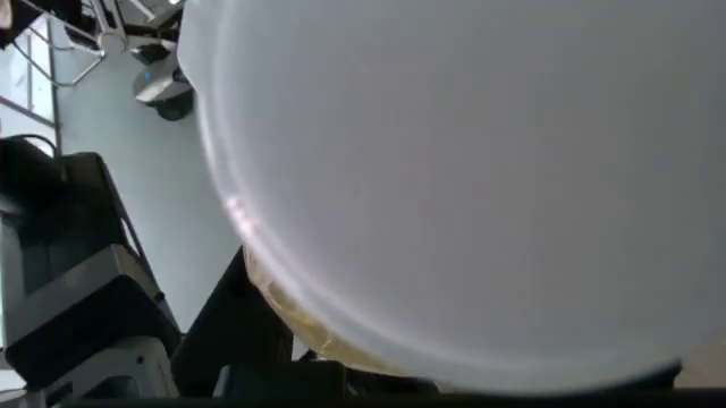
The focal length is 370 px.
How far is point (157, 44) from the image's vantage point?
5.407ft
